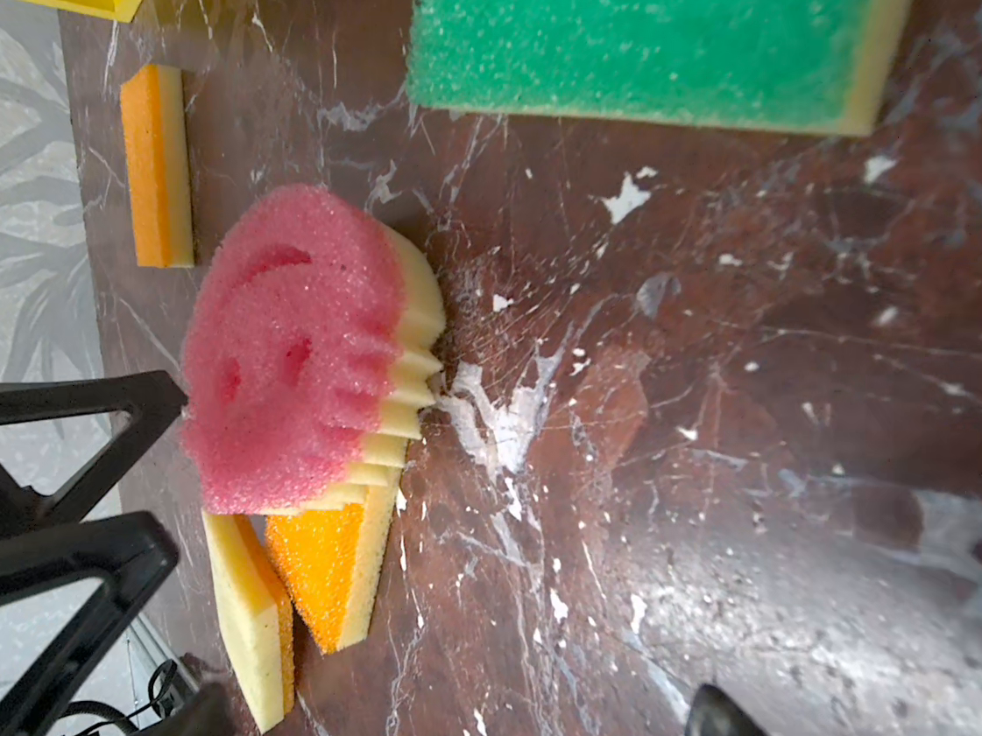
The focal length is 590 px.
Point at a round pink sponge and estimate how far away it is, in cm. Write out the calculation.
Position in the image: (289, 354)
Endpoints: (252, 512), (330, 193)
Span in the image = sqrt((330 - 252)^2 + (512 - 193)^2) = 328 px
Physical span: about 9.8 cm
Depth = focal length * physical span / span in the image = 590 * 9.8 / 328 = 17.6 cm
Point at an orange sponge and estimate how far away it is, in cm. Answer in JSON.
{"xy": [154, 129], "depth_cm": 37.0}
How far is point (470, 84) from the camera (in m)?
0.155
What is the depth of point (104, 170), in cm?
56.4
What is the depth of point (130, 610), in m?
0.134
